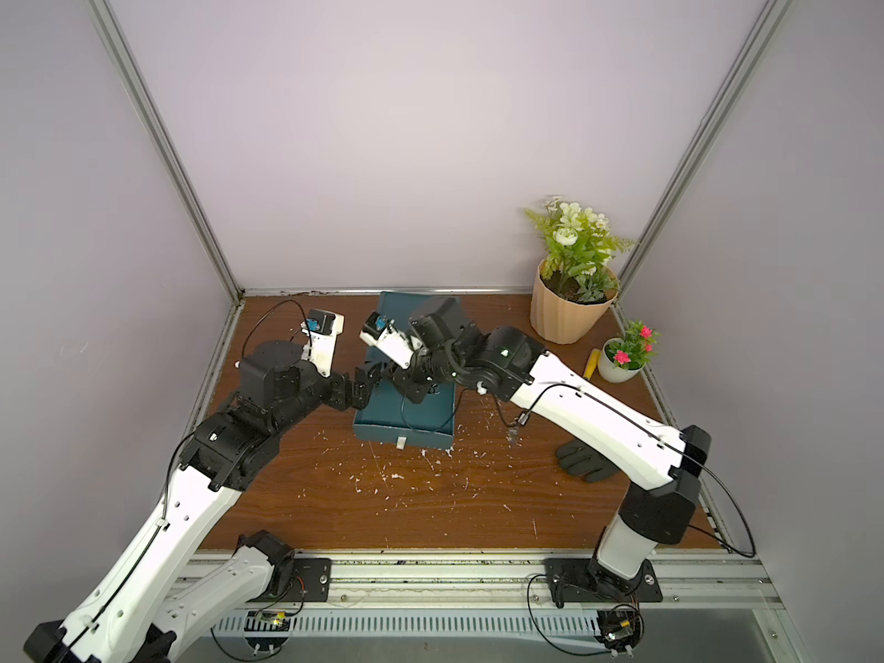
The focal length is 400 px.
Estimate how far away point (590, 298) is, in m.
1.018
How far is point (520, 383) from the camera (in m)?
0.458
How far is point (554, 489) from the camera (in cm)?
86.3
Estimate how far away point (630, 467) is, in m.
0.448
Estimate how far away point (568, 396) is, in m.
0.455
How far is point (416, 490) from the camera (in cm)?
85.8
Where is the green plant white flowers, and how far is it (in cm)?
(580, 242), 91.4 cm
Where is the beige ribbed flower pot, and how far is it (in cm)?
(557, 320), 101.6 cm
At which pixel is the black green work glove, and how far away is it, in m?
(575, 453), 0.894 m
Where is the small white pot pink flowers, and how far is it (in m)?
(619, 362), 0.932 m
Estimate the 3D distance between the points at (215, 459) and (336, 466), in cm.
48.4
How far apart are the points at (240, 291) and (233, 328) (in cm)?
14.8
